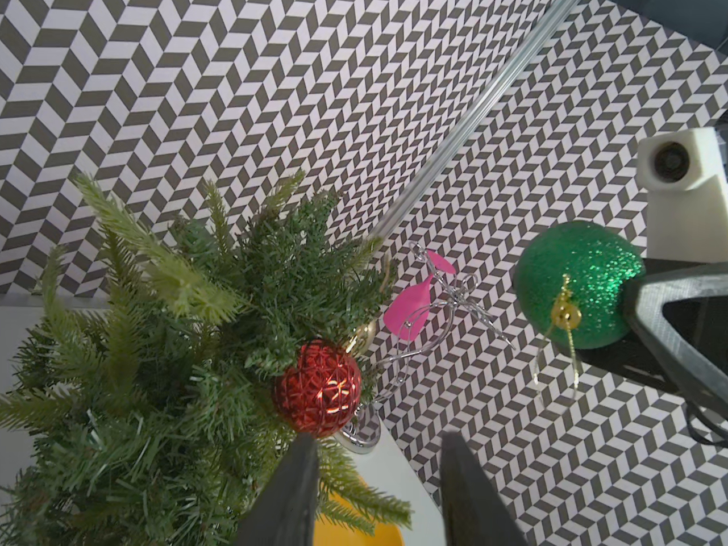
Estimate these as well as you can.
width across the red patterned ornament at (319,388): 46 mm
